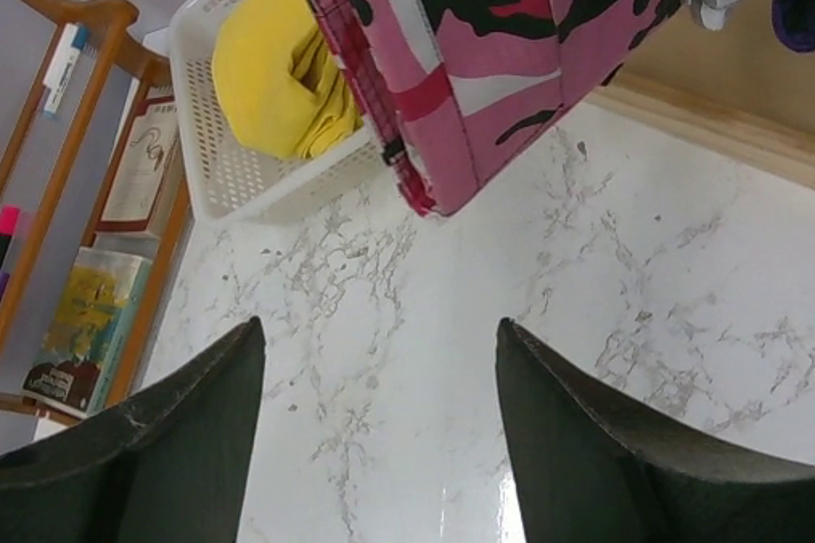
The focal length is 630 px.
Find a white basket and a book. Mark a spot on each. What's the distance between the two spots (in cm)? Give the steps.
White basket: pixel (237, 180), depth ≈ 70.5 cm
Book: pixel (69, 378), depth ≈ 74.6 cm
Offset across the image ≈ 31.3 cm
Depth offset = 74.6 - 70.5 = 4.1 cm
Straight-line distance = sqrt(offset across the image^2 + depth offset^2) = sqrt(31.3^2 + 4.1^2) = 31.6 cm
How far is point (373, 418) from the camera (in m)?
0.577
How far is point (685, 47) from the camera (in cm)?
53.7
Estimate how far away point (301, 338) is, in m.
0.648
